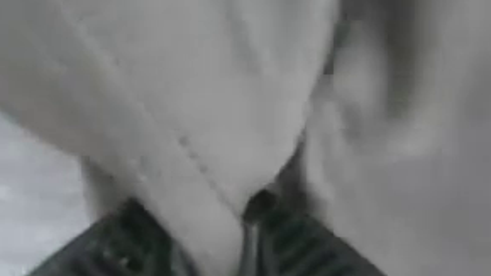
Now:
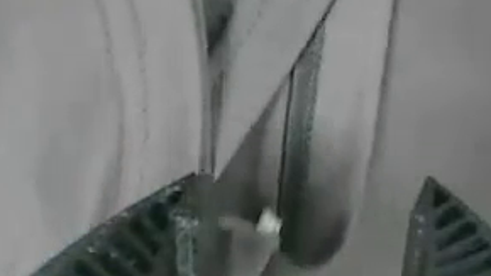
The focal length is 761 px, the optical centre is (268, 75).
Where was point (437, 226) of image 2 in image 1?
on the gripper
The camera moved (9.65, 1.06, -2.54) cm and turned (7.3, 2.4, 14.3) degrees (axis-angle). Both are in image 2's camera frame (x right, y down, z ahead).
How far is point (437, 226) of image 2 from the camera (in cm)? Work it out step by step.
Same point in image 1: it moves with the camera, so can't triangulate
Depth: about 11.7 cm
